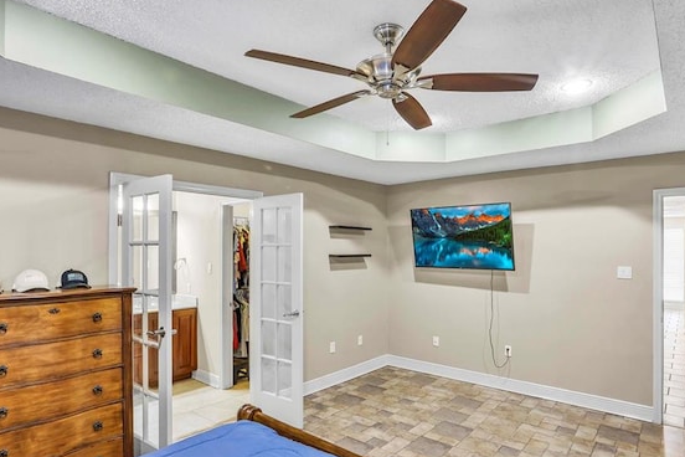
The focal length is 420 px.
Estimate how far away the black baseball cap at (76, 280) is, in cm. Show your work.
Edge pixels: (60, 279), (88, 279)
Real size ≈ 16.8 cm
Size in pixels = 88 - 60 = 28 px
Depth = focal length * real size / size in pixels = 420 * 16.8 / 28 = 252.0 cm
